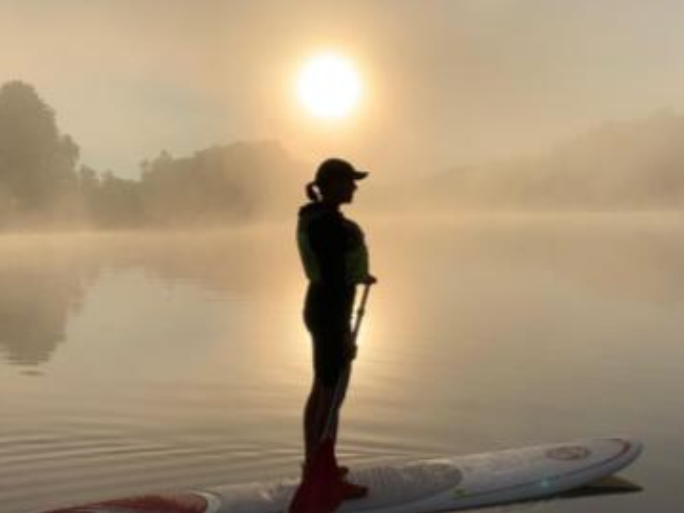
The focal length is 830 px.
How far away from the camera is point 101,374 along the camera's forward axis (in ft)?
53.5

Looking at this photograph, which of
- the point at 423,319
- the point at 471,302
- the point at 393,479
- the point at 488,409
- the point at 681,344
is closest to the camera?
the point at 393,479

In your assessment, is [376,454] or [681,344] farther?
[681,344]

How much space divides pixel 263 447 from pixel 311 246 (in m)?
3.79

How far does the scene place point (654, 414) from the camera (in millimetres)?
11636

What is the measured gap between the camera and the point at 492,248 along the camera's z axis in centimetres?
6765

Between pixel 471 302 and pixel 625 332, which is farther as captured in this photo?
pixel 471 302

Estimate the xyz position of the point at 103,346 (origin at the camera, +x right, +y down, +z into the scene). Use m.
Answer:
(-5.47, 2.11, 20.09)

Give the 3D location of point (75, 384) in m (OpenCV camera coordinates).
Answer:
(-4.69, 2.29, 15.39)

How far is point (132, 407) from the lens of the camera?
13312 mm

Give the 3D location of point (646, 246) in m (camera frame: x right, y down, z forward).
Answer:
(22.73, -0.80, 60.30)

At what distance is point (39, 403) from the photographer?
13.8m

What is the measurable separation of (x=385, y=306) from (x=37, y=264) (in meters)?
40.7

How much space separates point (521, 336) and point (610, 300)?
26.5ft

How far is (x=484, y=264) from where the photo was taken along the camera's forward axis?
4819 cm

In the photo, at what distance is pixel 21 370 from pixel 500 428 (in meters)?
10.0

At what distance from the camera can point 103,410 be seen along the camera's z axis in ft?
42.9

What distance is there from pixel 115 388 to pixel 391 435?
19.6ft

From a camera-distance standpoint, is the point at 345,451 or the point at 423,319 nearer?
the point at 345,451

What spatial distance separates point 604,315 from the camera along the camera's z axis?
22774 millimetres

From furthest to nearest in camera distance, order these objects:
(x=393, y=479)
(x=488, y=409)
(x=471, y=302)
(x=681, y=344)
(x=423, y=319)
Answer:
(x=471, y=302) → (x=423, y=319) → (x=681, y=344) → (x=488, y=409) → (x=393, y=479)

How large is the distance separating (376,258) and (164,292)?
2680cm

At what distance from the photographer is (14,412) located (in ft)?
43.0
